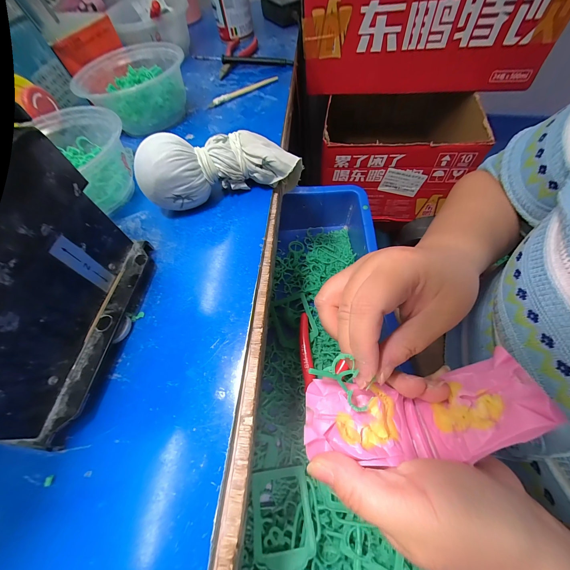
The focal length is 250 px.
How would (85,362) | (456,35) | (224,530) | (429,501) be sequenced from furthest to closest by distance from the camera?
(456,35) > (85,362) > (224,530) > (429,501)

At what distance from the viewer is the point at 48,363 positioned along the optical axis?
0.154 metres

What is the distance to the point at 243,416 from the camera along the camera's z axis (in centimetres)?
16.3

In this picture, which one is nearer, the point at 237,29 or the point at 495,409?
the point at 495,409

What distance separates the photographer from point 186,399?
167mm

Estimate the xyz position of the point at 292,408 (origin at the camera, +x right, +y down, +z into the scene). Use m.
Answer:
(0.009, 0.140, 0.283)

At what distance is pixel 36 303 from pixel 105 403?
0.256 feet

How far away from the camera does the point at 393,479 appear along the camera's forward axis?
12.2cm

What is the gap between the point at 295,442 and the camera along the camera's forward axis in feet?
0.867

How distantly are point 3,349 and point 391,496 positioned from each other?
209 mm

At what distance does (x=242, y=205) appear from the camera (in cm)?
25.0

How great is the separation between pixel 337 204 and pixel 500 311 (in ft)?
0.772

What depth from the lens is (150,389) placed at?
0.173 metres

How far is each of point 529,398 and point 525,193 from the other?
20.6cm

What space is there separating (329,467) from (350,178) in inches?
18.81

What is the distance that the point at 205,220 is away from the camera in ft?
0.805

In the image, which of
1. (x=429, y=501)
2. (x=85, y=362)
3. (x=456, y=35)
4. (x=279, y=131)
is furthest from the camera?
(x=456, y=35)

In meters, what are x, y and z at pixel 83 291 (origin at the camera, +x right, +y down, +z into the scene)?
(-0.141, 0.004, 0.175)

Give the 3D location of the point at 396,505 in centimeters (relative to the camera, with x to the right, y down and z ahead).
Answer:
(5.1, 10.0, 11.4)

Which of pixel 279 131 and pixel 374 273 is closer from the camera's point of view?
pixel 374 273

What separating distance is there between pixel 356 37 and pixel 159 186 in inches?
18.10

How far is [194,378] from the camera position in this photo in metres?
0.173

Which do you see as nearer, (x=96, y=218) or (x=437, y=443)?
(x=437, y=443)
